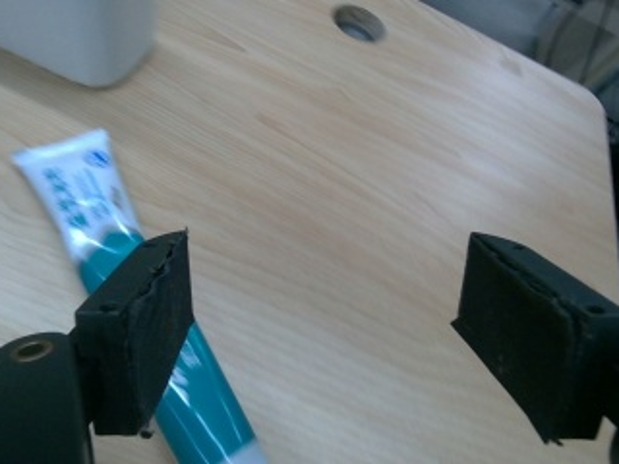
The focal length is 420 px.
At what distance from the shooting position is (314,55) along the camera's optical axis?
32.7cm

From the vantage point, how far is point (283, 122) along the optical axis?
0.281m

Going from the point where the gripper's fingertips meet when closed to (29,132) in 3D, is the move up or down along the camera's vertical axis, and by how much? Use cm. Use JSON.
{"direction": "up", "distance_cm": 6.0}

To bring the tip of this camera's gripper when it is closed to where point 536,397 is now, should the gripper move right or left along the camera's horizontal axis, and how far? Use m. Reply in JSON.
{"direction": "right", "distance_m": 0.037}

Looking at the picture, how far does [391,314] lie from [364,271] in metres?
0.028

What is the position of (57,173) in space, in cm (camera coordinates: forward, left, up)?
(19.6, 12.2, 2.8)

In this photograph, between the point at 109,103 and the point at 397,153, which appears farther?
the point at 397,153

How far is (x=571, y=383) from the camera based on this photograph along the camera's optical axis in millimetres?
69

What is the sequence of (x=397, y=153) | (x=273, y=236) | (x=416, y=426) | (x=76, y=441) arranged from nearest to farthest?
1. (x=76, y=441)
2. (x=416, y=426)
3. (x=273, y=236)
4. (x=397, y=153)

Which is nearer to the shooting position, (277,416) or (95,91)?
(277,416)

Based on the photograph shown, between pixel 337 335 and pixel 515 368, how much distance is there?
0.466ft

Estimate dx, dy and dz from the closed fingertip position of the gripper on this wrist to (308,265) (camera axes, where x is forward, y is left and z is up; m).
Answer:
(0.120, 0.004, -0.012)

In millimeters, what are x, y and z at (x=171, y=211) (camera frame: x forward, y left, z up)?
(223, 75, 11)

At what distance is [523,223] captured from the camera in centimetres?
30.5

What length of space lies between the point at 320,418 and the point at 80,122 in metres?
0.205

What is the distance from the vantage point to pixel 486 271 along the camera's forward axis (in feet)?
0.294

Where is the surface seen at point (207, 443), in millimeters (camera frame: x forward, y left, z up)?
(154, 38, -79)

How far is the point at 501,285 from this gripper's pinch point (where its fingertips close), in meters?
0.045

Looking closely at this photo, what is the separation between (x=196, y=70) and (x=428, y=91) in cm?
18.7

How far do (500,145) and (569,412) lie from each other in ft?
1.015

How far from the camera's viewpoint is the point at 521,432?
0.225 metres

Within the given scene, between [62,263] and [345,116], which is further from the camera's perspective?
[345,116]

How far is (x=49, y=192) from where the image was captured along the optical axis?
19.1cm

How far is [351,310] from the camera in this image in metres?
0.228

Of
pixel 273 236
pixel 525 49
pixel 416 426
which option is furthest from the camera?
pixel 525 49

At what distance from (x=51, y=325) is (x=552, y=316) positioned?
0.188 m

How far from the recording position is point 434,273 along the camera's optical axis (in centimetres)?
25.8
